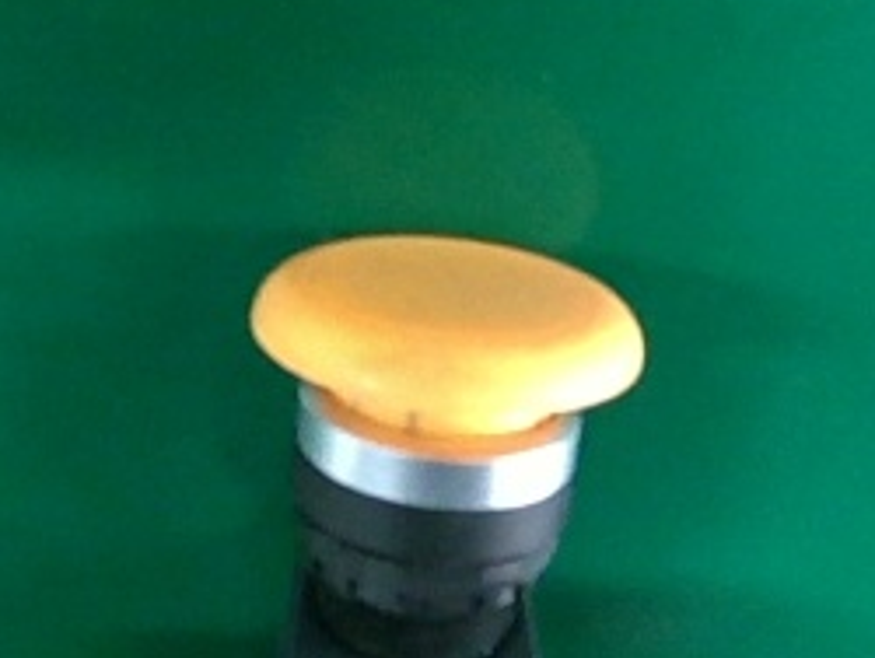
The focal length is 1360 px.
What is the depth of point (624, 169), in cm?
14.3
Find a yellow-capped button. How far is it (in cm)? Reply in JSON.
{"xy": [442, 337], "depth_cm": 13.3}
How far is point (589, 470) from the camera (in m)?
0.157
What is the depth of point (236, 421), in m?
0.157
